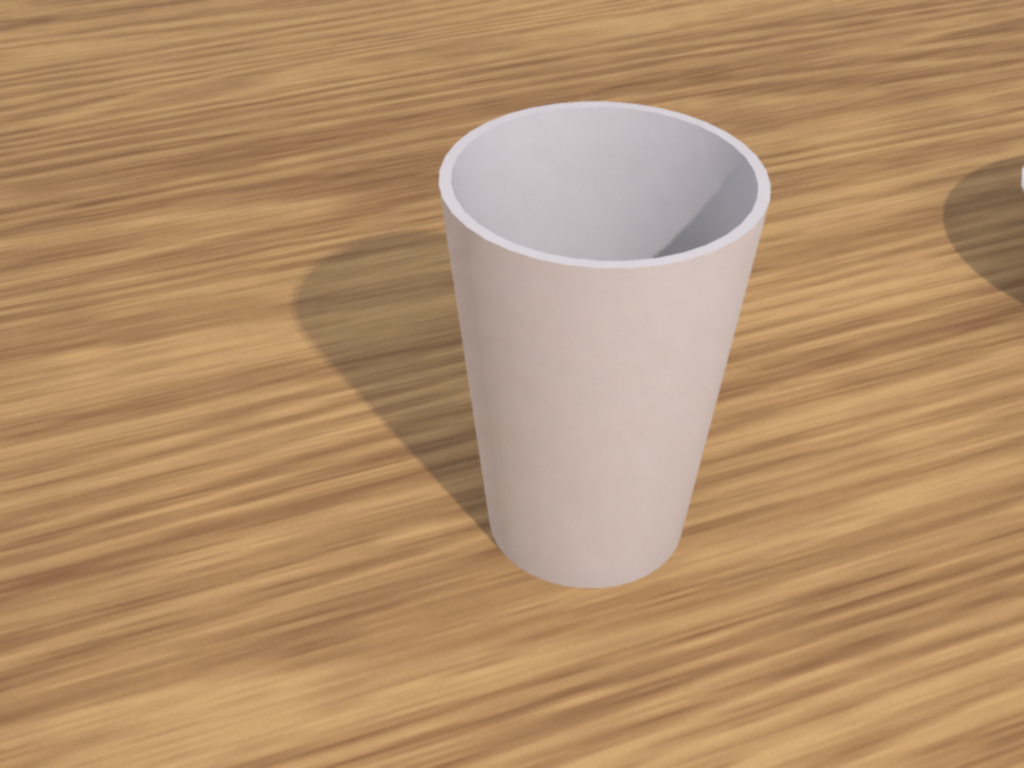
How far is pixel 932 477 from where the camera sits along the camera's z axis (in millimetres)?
434

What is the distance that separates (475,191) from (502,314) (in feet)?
0.153

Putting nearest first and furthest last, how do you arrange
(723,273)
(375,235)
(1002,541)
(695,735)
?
1. (723,273)
2. (695,735)
3. (1002,541)
4. (375,235)

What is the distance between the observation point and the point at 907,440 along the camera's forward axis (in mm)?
448

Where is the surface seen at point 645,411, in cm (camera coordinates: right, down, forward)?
(3.3, 0.7, 35.0)

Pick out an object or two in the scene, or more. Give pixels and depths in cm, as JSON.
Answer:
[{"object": "cup", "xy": [593, 335], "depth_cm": 33.0}]

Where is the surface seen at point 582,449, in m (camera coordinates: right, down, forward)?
(0.018, 0.017, 0.357)

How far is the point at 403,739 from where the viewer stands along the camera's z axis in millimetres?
355

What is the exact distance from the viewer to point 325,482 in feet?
1.411

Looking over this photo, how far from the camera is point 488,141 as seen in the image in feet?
1.207

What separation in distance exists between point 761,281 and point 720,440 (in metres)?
0.094

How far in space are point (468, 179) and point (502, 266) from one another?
4.6cm

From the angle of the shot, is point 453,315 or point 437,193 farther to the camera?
point 437,193

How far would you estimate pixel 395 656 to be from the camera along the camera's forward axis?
0.376m

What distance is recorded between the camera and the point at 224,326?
0.493 m

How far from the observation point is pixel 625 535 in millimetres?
382

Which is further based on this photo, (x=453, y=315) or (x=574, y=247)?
(x=453, y=315)

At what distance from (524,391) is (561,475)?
2.8cm
